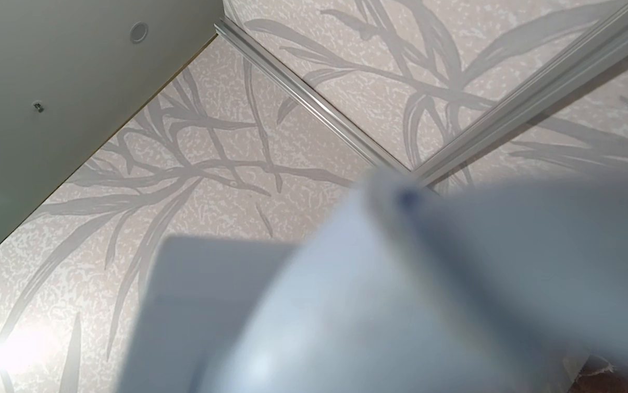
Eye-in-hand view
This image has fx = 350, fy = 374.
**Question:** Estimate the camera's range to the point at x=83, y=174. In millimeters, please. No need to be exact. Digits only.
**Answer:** 699

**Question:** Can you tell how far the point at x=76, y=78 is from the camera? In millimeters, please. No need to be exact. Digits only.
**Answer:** 1316

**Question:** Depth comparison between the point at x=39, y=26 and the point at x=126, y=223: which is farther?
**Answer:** point at x=39, y=26

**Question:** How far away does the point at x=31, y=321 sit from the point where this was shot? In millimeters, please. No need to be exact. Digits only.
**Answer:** 635

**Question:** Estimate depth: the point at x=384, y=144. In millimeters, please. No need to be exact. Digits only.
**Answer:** 744

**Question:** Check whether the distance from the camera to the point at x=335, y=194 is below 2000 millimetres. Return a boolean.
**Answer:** true

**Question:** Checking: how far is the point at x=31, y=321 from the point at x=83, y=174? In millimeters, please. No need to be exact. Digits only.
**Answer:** 293

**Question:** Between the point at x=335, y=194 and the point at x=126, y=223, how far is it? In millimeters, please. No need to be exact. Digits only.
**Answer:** 447

